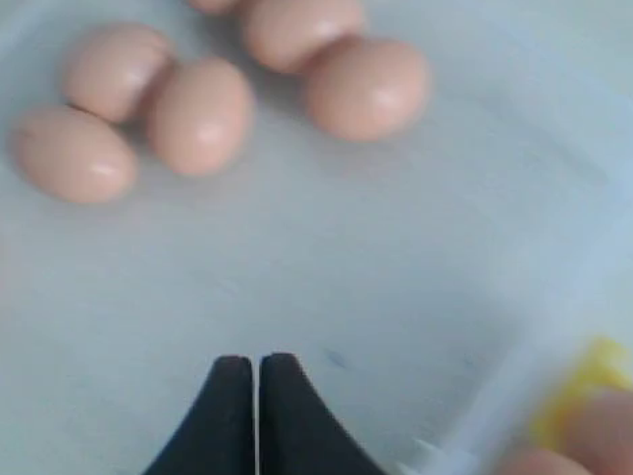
### Please say distance from gripper finger tip until the yellow tray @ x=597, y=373.
0.205 metres.

